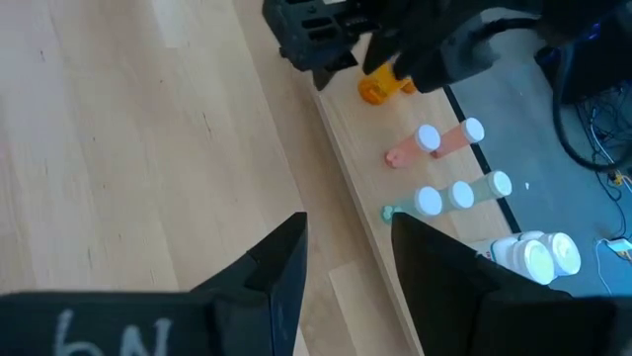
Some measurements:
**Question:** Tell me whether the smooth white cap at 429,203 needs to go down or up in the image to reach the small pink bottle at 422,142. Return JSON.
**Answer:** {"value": "up"}

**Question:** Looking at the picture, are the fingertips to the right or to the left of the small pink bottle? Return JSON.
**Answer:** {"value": "left"}

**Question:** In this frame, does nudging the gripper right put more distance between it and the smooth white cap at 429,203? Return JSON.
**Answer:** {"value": false}

